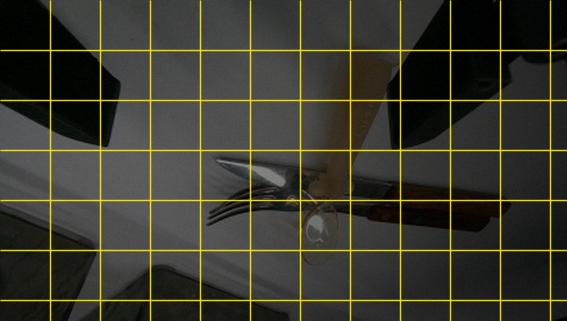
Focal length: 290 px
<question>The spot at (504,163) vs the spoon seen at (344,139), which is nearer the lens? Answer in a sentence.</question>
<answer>Of the spot at (504,163) and the spoon seen at (344,139), the one in front from the camera's view is the spoon seen at (344,139).</answer>
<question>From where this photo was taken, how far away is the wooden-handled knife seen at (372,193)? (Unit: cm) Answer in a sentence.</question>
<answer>The wooden-handled knife seen at (372,193) has a depth from the camera of 18.1 centimetres.</answer>
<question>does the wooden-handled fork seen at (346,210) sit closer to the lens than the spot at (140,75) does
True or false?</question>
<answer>false</answer>
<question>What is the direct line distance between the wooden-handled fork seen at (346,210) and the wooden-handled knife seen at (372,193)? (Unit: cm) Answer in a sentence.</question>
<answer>distance from the wooden-handled fork seen at (346,210) to the wooden-handled knife seen at (372,193) is roughly 2.0 centimetres</answer>
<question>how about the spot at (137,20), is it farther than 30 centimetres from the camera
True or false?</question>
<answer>false</answer>
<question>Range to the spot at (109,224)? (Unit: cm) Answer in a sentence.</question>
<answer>The spot at (109,224) appears at a camera distance of 17.4 centimetres.</answer>
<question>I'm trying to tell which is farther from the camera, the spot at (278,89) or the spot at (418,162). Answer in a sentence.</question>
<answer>Depth comparison of the spot at (278,89) and the spot at (418,162): the farther is the spot at (418,162).</answer>
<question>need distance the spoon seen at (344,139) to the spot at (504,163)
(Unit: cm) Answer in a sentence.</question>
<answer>The 3D distance between the spoon seen at (344,139) and the spot at (504,163) comes to 12.6 centimetres.</answer>
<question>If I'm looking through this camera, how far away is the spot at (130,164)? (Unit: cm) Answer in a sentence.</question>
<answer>The spot at (130,164) sits 15.0 centimetres from the camera.</answer>
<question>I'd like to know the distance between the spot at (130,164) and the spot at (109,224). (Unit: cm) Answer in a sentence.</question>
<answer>The segment joining the spot at (130,164) and the spot at (109,224) has a length of 5.0 centimetres.</answer>
